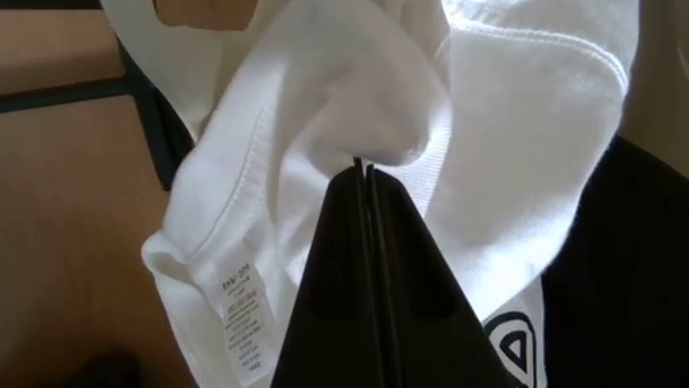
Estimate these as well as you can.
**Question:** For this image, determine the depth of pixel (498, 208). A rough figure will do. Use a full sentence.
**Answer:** As far as I can tell, pixel (498, 208) is 16 centimeters from the camera.

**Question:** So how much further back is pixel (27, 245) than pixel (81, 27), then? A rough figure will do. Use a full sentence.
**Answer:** The difference in camera distance, pixel (27, 245) minus pixel (81, 27), is 9 centimeters.

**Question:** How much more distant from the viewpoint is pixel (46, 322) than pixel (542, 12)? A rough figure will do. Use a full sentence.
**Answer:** The offset in depth of pixel (46, 322) relative to pixel (542, 12) is 44 centimeters.

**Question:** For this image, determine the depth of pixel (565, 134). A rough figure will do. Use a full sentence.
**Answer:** From the lens, pixel (565, 134) is about 16 centimeters away.

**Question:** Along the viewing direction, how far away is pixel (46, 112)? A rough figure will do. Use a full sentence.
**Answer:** In this image, the depth of pixel (46, 112) is roughly 48 centimeters.

